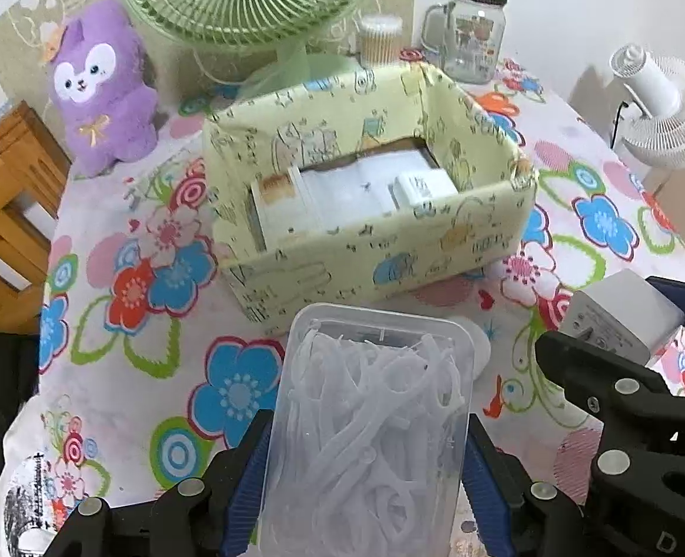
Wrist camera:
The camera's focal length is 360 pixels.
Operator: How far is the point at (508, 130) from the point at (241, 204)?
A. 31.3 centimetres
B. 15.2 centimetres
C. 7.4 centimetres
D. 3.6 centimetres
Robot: A
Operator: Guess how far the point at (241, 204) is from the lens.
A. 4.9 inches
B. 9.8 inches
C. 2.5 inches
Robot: B
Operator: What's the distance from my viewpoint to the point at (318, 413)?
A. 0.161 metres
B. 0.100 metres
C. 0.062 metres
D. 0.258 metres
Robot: B
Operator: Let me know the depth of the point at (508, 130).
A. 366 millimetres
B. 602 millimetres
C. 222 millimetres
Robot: A
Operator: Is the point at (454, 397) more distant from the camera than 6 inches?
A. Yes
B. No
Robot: B
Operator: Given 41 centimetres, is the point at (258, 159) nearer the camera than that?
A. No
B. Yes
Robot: B
